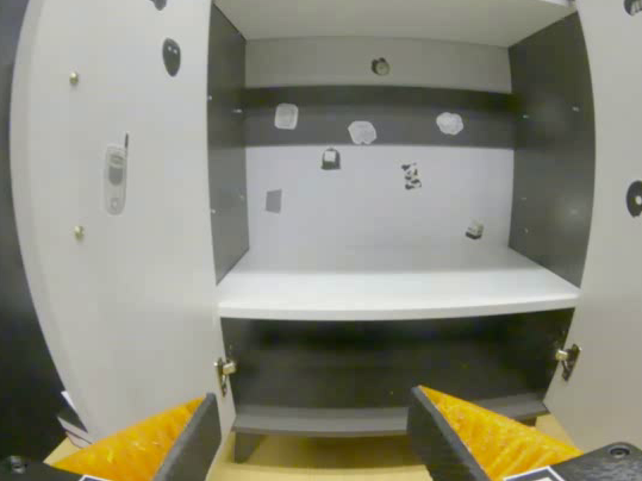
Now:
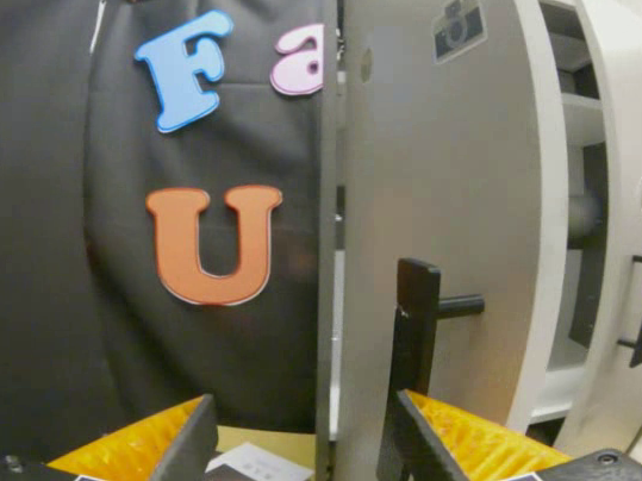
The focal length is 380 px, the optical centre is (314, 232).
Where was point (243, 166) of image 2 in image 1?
hidden
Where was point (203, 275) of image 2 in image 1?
hidden
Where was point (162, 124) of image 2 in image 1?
hidden
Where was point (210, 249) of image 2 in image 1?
hidden
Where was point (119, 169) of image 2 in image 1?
hidden
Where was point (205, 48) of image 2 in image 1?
out of view
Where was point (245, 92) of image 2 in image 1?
hidden
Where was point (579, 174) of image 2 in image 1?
[503, 71]
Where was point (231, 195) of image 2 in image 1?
hidden
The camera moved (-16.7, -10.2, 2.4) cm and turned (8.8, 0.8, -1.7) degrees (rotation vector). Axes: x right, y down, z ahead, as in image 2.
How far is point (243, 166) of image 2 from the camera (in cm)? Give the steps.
In image 1: hidden, so can't triangulate
Depth by eye ≈ 85.5 cm
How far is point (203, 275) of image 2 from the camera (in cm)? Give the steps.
In image 1: hidden, so can't triangulate
Depth by eye ≈ 86.9 cm
